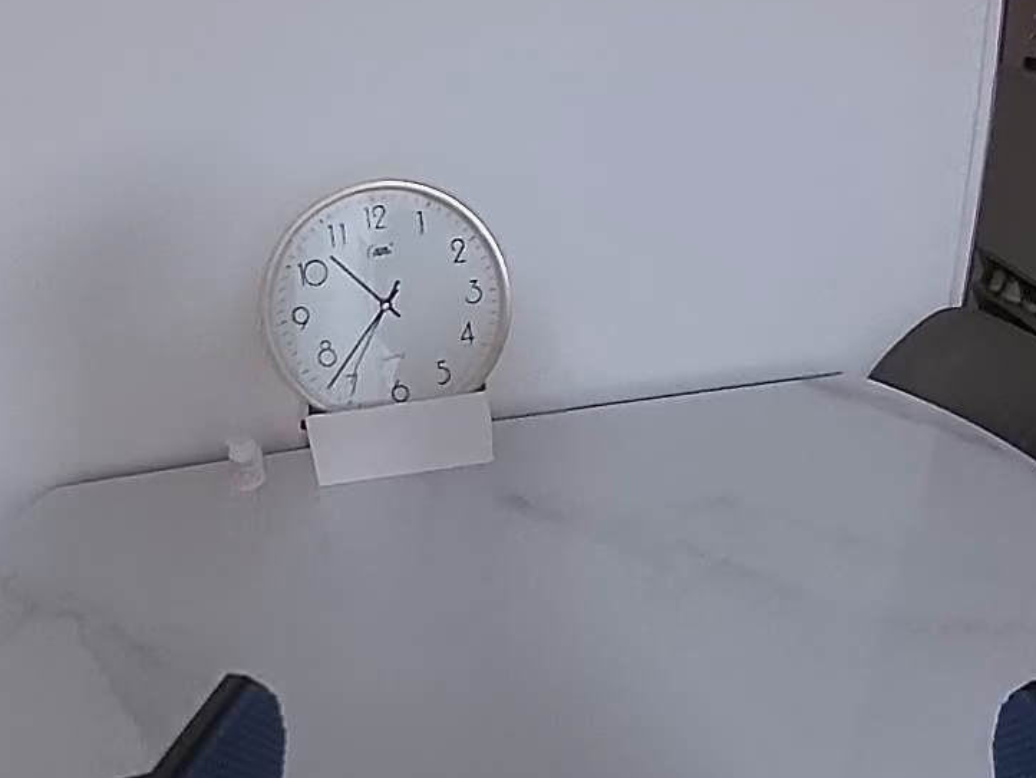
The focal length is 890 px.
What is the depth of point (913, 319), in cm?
115.8
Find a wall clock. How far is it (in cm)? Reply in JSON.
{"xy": [386, 297], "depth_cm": 88.1}
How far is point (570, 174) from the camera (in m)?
0.904
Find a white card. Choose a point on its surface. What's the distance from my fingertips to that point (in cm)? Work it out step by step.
Where the fingertips would meet: pixel (638, 686), depth ~ 13.1 cm
White card: pixel (403, 438), depth ~ 90.5 cm
Ahead = object depth - fingertip depth = 90.5 - 13.1 = 77.4 cm
Right of the fingertips ~ -24.7 cm
Down from the fingertips ~ -5.3 cm
Distance = sqrt(ahead**2 + right**2 + down**2) = sqrt(77.4**2 + (-24.7)**2 + (-5.3)**2) = 81.4 cm
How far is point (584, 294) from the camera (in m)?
0.985
